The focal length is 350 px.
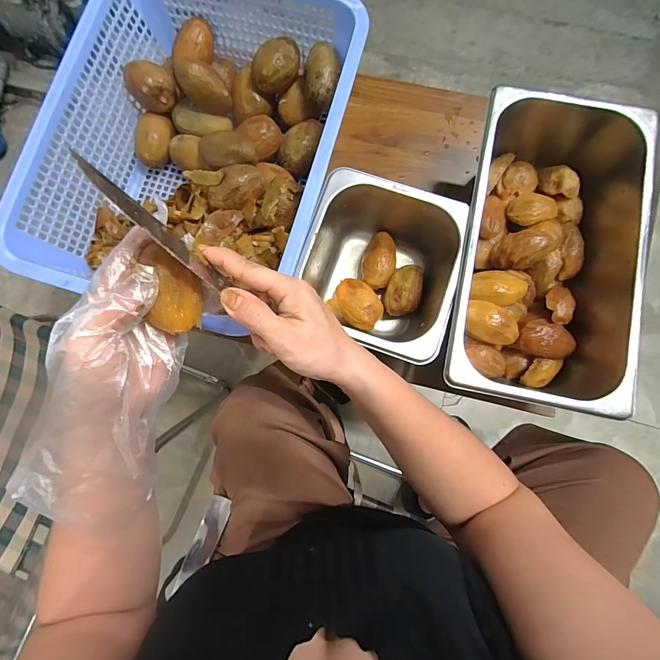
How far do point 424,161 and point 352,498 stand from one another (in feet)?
1.583

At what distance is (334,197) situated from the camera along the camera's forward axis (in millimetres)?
370

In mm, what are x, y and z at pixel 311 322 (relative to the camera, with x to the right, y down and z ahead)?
(-13, -5, 247)

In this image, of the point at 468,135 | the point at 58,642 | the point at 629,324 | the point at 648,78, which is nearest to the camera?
the point at 58,642

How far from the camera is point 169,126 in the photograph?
44.9cm

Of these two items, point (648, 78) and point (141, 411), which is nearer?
point (141, 411)

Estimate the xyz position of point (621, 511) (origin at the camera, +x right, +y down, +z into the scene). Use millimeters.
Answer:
(330, 206, 401)

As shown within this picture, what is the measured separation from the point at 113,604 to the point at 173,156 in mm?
468

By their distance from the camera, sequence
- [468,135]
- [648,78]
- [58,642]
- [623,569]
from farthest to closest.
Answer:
1. [648,78]
2. [468,135]
3. [623,569]
4. [58,642]

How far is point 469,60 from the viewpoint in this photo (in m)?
1.018

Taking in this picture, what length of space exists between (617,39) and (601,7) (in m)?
0.616

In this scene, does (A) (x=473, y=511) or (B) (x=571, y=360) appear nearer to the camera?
(A) (x=473, y=511)

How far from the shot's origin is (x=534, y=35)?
103.0 centimetres

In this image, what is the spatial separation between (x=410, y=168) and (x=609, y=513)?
18.84 inches

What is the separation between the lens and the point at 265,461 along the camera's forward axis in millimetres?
417

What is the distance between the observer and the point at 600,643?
6.96 inches

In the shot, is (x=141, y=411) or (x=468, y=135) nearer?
(x=141, y=411)

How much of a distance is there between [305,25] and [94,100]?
254 mm

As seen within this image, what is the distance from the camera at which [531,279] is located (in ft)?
1.362

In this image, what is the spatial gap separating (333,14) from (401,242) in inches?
10.17

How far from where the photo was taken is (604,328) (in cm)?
37.5

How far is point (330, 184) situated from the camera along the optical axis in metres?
0.373

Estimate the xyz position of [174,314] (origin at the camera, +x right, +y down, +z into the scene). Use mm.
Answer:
(-110, -11, 251)
